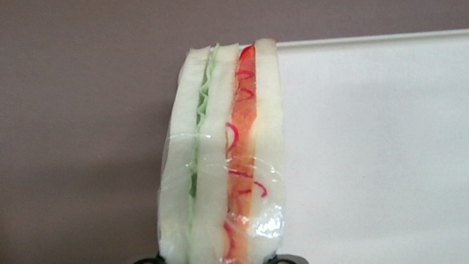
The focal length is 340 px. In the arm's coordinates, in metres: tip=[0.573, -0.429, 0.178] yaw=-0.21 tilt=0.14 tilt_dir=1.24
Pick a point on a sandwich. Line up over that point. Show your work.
Sandwich: at (224, 179)
Spot straight below the gripper: (222, 238)
Offset right in the image ≈ 0.003 m
Offset up in the image ≈ 0.034 m
Image right, in the arm's axes = (cos(yaw), sin(yaw)) = (cos(-0.21), sin(-0.21)) = (0.978, -0.208)
Image up, in the arm's axes = (-sin(yaw), cos(yaw)) = (0.208, 0.978)
Move = offset right × image right + offset up × image up = 0.003 × (0.978, -0.208) + 0.034 × (0.208, 0.978) = (0.010, 0.033) m
Goal = tip + move = (0.573, -0.429) + (0.010, 0.033) = (0.583, -0.396) m
Distance to move = √(0.010² + 0.033²) = 0.034 m
Lined up already (within 0.02 m)? 0.034 ≥ 0.02, so no
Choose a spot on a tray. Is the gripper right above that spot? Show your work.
Tray: at (404, 152)
Spot straight below the gripper: (222, 238)
Offset right in the image ≈ 0.174 m
Offset up in the image ≈ 0.022 m
Image right, in the arm's axes = (cos(yaw), sin(yaw)) = (cos(-0.21), sin(-0.21)) = (0.978, -0.208)
Image up, in the arm's axes = (-sin(yaw), cos(yaw)) = (0.208, 0.978)
Move = offset right × image right + offset up × image up = 0.174 × (0.978, -0.208) + 0.022 × (0.208, 0.978) = (0.175, -0.015) m
Goal = tip + move = (0.573, -0.429) + (0.175, -0.015) = (0.748, -0.444) m
Distance to move = √(0.175² + (-0.015)²) = 0.176 m
Lined up (within 0.02 m)? 0.176 ≥ 0.02, so no
